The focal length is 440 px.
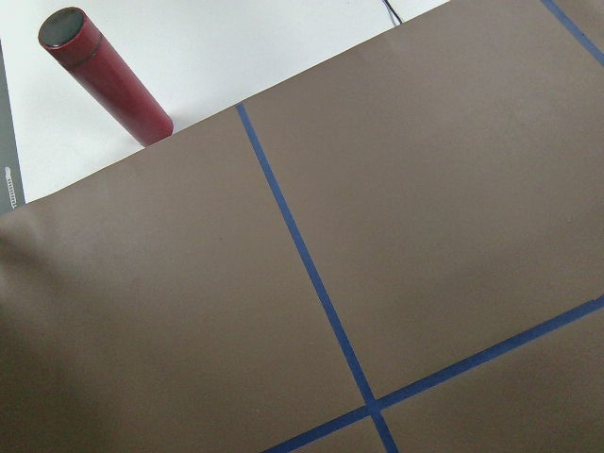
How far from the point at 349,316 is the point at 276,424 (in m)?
0.127

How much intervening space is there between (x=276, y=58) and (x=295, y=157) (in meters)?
0.272

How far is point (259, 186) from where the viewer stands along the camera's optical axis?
1.727ft

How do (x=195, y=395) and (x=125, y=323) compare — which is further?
(x=125, y=323)

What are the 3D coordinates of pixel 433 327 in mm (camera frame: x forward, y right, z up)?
(432, 129, -97)

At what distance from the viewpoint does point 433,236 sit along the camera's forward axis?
464 millimetres

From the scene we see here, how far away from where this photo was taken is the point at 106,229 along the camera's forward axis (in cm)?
54.7

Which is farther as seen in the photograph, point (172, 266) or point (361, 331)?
point (172, 266)

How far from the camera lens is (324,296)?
464 mm

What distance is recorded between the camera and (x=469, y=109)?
1.666 ft

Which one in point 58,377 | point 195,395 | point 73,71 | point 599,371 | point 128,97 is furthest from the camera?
point 128,97

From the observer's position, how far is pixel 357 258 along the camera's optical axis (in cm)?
47.2

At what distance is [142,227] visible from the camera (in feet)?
1.765

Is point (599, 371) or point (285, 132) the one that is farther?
point (285, 132)

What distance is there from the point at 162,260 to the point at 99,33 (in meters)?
0.294

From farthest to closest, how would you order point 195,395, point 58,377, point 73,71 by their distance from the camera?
point 73,71 → point 58,377 → point 195,395

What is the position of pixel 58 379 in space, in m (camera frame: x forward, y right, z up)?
(0.489, -0.273, -0.169)

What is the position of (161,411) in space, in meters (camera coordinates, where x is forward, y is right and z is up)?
(0.454, -0.146, -0.190)

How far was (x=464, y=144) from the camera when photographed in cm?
49.4

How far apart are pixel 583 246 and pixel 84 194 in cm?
58.2

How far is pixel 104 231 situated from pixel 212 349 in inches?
8.33

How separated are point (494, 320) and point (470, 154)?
18.3cm

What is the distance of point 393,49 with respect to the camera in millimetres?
558
